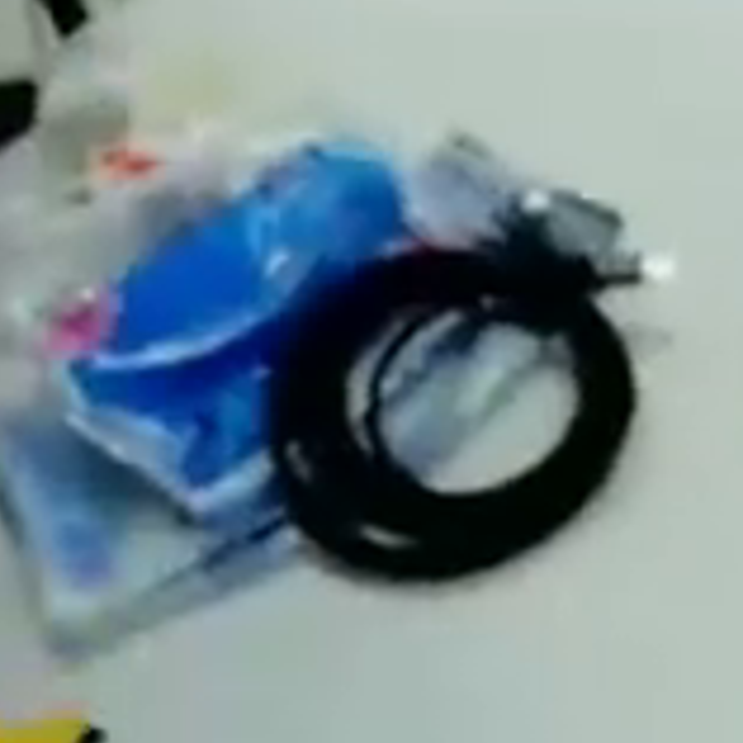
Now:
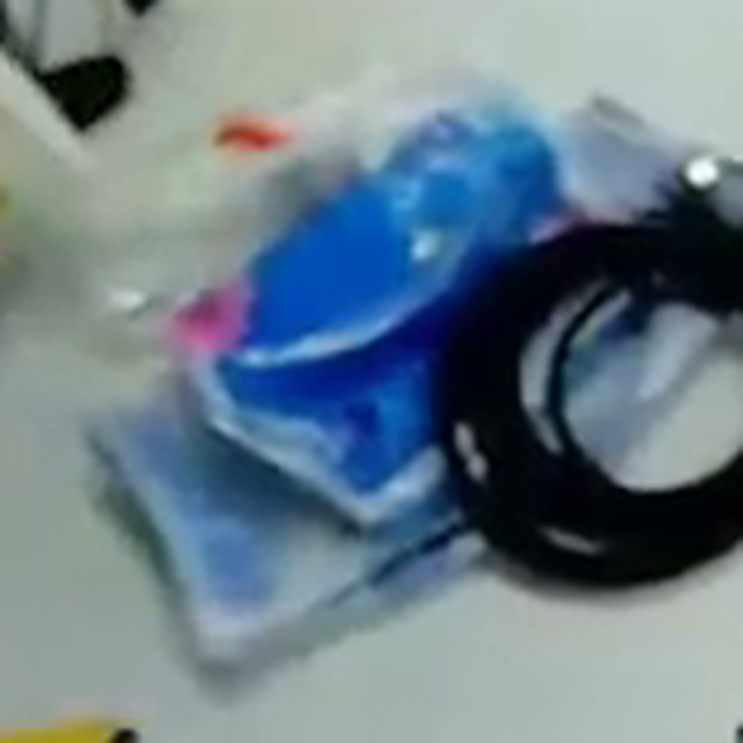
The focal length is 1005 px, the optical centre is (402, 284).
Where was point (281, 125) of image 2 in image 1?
[158, 151]
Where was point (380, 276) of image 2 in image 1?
[235, 291]
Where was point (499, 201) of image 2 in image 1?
[338, 226]
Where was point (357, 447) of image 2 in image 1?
[198, 445]
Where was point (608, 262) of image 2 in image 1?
[439, 285]
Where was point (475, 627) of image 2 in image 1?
[292, 612]
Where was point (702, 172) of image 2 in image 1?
[536, 202]
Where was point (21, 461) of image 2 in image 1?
out of view
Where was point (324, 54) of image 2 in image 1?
[221, 84]
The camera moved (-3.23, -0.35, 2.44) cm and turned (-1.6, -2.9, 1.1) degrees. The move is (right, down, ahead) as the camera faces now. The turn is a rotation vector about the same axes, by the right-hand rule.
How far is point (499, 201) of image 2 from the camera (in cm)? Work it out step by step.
In image 1: (338, 226)
Lens distortion: small
Corrected for the turn = (338, 226) rotated by (1.6, 2.9, -1.1) degrees = (388, 199)
Disparity in x = 388 − 499 = -111 px
Pixels from centre = 388 − 402 = -14 px
Depth = (focal length × move right − pixels from centre × move ahead) / disparity = (1005 × (-3.23) − (-14) × 2.44) / (-111) = (-3246.15 − (-34.16)) / (-111) = -3211.99 / (-111) = 28.9 cm
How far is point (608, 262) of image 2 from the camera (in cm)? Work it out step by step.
In image 1: (439, 285)
Lens distortion: small
Corrected for the turn = (439, 285) rotated by (1.6, 2.9, -1.1) degrees = (490, 256)
Disparity in x = 490 − 608 = -118 px
Pixels from centre = 490 − 402 = 88 px
Depth = (focal length × move right − pixels from centre × move ahead) / disparity = (1005 × (-3.23) − 88 × 2.44) / (-118) = (-3246.15 − 214.72) / (-118) = -3460.87 / (-118) = 29.3 cm
